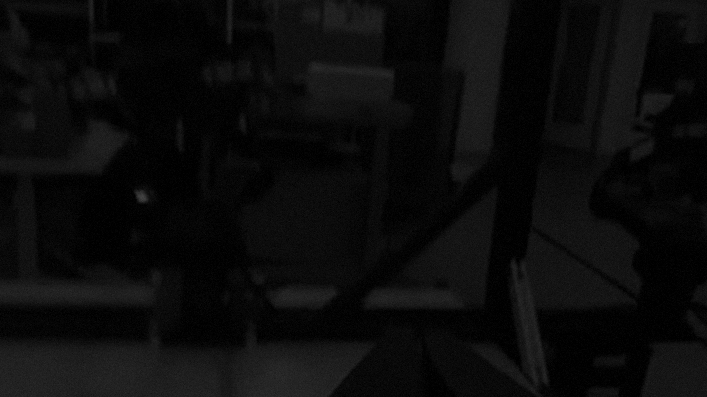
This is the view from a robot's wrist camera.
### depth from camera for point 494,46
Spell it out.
seventeen feet

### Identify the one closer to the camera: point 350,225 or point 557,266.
point 350,225

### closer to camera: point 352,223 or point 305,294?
point 305,294

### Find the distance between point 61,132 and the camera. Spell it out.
seven feet

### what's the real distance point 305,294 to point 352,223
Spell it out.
five feet

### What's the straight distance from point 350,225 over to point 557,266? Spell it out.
six feet

